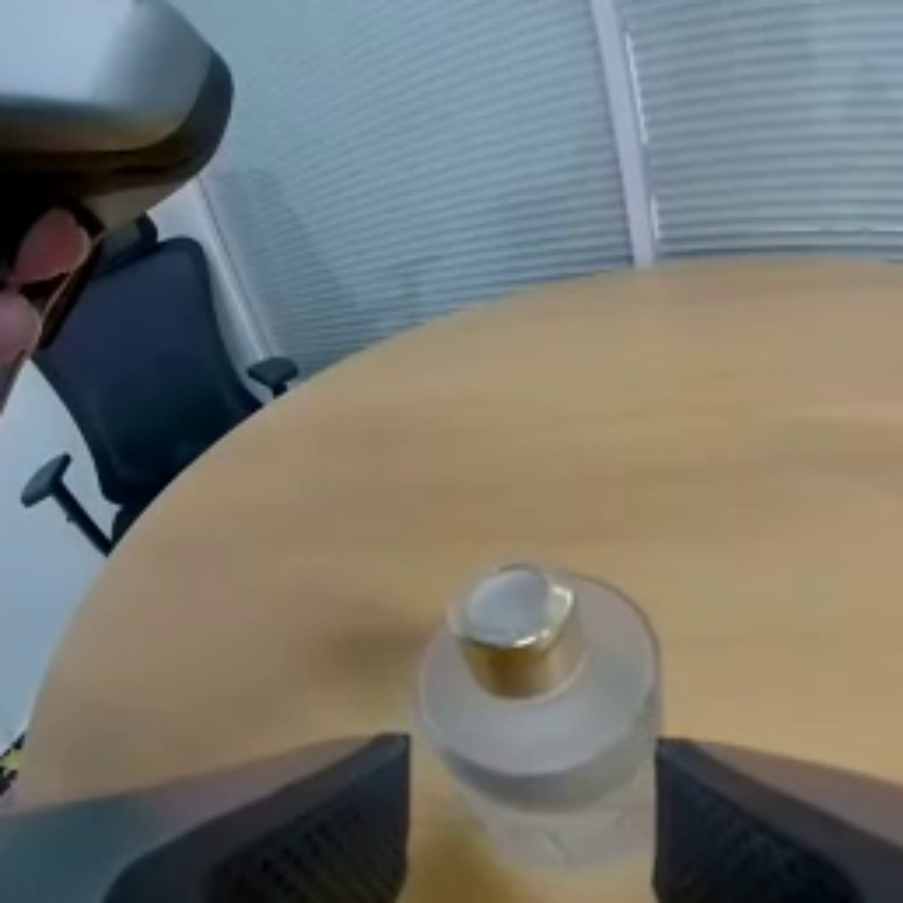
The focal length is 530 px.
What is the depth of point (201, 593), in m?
0.311
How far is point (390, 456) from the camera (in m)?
0.413
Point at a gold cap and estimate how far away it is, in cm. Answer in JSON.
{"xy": [516, 624], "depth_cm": 11.4}
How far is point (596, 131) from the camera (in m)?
0.724
